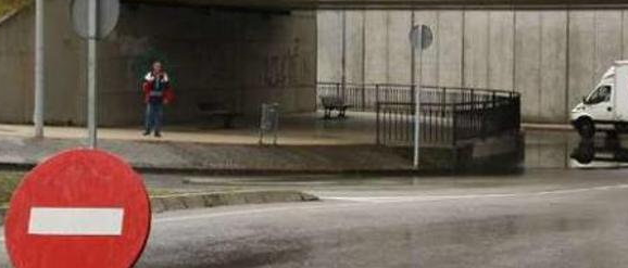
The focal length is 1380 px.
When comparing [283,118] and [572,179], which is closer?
[572,179]

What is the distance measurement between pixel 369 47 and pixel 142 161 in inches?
1349

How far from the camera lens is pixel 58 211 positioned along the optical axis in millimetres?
7530

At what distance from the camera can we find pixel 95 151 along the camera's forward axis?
766 centimetres

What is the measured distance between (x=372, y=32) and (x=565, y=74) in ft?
29.5

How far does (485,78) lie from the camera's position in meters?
57.9

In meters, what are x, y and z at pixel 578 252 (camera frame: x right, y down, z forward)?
(2.43, 1.09, 12.77)

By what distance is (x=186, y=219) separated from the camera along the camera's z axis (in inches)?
586

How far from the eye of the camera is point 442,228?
577 inches

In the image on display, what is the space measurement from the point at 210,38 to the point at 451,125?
7804 mm

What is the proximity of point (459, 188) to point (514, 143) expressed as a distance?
51.9ft

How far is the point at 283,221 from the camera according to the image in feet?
48.9

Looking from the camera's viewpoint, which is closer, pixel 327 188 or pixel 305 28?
pixel 327 188

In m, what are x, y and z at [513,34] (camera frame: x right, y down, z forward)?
(8.22, -4.13, 57.07)

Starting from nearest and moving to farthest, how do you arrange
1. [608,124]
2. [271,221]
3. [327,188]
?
1. [271,221]
2. [327,188]
3. [608,124]

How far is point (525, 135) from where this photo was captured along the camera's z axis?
49195mm

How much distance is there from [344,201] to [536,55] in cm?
3834

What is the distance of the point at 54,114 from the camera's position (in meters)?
34.0

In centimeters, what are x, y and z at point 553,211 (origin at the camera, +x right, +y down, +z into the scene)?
(307, 99, 1777)

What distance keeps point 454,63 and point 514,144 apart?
18.9m

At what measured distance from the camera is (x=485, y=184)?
1025 inches

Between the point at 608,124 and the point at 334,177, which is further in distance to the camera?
the point at 608,124

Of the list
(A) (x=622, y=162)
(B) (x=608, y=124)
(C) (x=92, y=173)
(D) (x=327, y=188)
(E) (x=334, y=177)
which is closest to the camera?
(C) (x=92, y=173)
